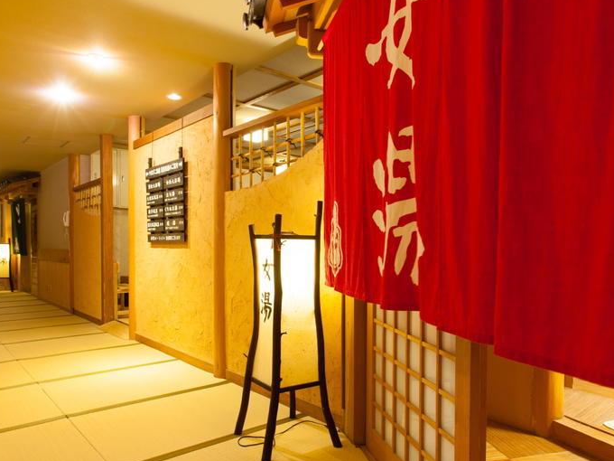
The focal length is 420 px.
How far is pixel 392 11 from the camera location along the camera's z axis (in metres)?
1.56

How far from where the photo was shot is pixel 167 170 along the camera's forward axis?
442cm

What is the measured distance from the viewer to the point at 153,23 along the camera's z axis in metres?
3.12

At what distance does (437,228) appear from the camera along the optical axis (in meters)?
1.24

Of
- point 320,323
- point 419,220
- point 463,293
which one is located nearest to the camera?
point 463,293

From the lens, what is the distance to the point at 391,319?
2.30 metres

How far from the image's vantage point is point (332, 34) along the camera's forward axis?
2.29 m

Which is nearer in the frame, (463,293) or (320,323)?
(463,293)

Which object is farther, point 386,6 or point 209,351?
point 209,351

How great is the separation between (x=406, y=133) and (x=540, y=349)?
2.72 feet

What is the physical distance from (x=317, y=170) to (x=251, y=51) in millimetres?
1499

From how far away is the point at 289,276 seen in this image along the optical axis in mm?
2465

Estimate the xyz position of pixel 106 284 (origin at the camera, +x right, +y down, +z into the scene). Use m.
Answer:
(-3.06, 0.82, 5.97)

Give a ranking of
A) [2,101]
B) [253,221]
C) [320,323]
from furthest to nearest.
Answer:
[2,101] > [253,221] > [320,323]

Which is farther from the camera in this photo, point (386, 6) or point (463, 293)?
point (386, 6)

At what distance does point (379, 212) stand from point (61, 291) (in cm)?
775

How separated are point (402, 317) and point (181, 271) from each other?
9.50ft

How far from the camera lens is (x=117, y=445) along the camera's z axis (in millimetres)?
2345

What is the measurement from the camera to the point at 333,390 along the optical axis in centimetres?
281

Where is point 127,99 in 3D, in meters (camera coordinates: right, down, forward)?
(-2.07, -1.49, 4.64)

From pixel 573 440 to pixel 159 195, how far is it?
4143 mm

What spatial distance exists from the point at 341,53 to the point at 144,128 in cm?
399

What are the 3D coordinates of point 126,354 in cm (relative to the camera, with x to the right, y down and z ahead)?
(-204, 140, 443)
